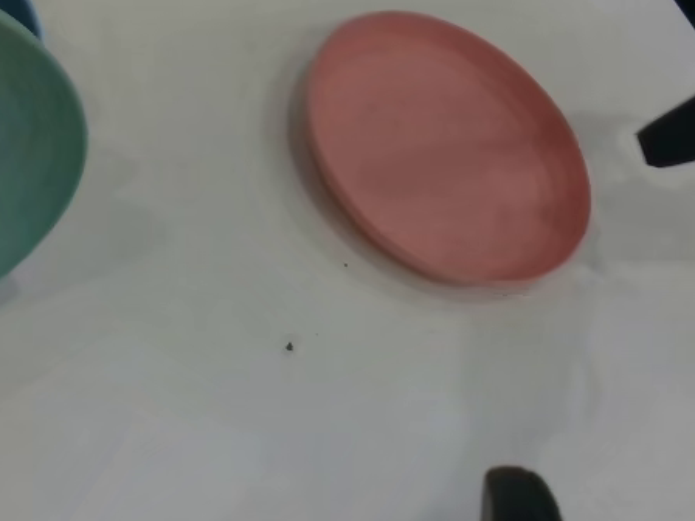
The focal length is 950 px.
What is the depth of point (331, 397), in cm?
48.3
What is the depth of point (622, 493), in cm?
54.1
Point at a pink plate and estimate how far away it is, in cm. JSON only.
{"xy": [446, 152], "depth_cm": 60.5}
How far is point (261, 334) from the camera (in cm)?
48.3
